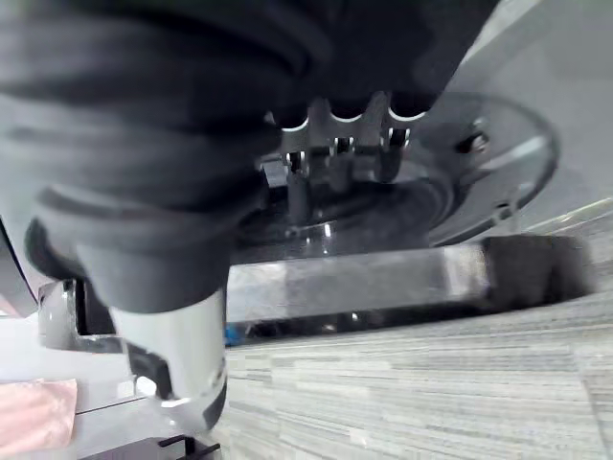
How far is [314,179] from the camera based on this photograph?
0.159 metres

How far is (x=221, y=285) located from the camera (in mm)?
76

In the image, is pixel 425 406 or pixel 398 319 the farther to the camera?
pixel 425 406

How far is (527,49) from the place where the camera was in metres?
0.115

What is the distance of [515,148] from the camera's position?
16.7cm

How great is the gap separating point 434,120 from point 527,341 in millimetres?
469

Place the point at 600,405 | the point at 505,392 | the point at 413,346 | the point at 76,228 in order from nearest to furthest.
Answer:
1. the point at 76,228
2. the point at 600,405
3. the point at 505,392
4. the point at 413,346

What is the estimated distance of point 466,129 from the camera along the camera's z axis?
153 mm

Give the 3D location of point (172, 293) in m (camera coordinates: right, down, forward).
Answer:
(-0.027, 0.011, 0.068)

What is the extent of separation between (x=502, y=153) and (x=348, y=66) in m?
0.143

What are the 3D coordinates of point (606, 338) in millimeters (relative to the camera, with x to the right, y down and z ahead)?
(406, 121, 384)

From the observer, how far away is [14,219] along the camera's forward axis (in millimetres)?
169

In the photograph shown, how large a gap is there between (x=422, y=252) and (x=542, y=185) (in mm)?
128

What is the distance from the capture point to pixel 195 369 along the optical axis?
0.081 metres

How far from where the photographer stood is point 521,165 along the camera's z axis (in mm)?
181

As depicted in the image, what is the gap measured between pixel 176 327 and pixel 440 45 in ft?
0.304

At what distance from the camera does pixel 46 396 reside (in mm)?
1420

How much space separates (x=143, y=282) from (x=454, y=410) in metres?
0.651

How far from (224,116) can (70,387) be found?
76.13 inches

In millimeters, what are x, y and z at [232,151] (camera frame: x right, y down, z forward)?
(-12, -18, 60)

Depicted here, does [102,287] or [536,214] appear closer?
[102,287]

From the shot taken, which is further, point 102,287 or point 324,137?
point 324,137

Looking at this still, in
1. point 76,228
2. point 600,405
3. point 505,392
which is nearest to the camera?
point 76,228
